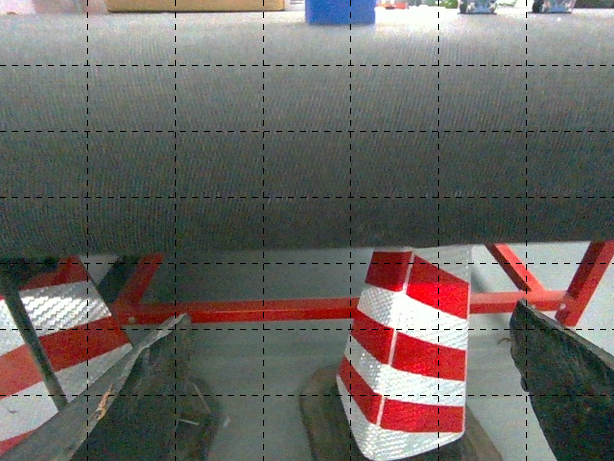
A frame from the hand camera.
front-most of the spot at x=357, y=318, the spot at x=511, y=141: The spot at x=511, y=141
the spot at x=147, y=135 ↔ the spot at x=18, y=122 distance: 1.7 inches
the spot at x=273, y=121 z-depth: 5.2 inches
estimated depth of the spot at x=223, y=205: 5.4 inches
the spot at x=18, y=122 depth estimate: 5.0 inches
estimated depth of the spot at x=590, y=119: 5.3 inches
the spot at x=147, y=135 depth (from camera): 5.0 inches
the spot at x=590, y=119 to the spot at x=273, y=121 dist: 4.4 inches
